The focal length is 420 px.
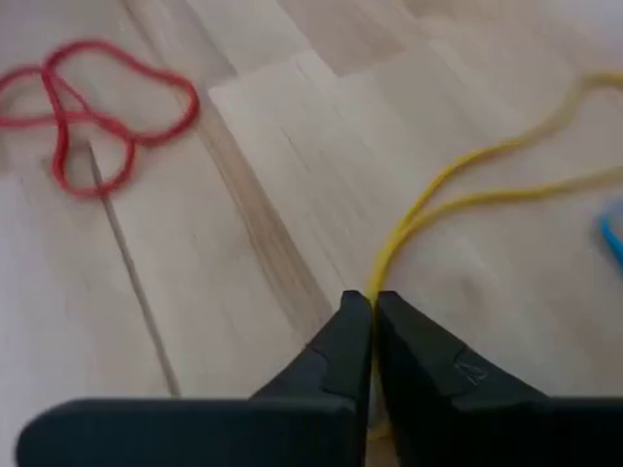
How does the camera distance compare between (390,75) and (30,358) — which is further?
(390,75)

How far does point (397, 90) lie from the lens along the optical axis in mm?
148

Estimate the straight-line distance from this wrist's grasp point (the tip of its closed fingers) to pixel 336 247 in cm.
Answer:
2.3

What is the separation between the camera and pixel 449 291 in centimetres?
11.4

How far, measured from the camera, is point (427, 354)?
0.231 ft

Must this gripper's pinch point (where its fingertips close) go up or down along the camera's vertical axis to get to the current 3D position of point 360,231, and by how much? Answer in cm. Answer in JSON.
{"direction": "up", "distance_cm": 2.1}

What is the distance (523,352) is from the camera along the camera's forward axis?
4.11 inches

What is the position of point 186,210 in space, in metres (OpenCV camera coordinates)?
(-0.038, -0.007, 0.132)

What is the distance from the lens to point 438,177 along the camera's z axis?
13.0cm

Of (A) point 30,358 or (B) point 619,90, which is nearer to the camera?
(A) point 30,358

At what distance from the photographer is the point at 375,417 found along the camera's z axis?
10.1 centimetres

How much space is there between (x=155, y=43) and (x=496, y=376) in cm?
16.9

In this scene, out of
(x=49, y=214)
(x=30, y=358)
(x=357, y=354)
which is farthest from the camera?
(x=49, y=214)

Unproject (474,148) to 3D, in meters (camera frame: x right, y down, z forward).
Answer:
(0.053, -0.028, 0.134)

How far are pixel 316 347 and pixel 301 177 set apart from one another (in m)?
0.071

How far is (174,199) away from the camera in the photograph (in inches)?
5.30

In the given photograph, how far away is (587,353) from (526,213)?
0.138 ft

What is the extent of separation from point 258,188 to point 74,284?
6.0 centimetres

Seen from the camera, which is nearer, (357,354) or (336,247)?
(357,354)

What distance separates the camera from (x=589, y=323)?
106 mm

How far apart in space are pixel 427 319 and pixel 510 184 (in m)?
0.064

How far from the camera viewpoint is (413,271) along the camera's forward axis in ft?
0.384

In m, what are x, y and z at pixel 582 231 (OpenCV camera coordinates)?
(0.079, -0.001, 0.118)

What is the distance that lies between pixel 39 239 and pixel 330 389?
4.48 inches

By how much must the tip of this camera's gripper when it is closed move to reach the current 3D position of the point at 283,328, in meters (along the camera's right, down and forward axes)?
(-0.024, 0.005, 0.004)

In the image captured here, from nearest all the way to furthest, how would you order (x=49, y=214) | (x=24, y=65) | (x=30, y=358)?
(x=30, y=358)
(x=49, y=214)
(x=24, y=65)

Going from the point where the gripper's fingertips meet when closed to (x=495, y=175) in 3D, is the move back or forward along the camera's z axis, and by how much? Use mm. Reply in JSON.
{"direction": "forward", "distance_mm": 20}
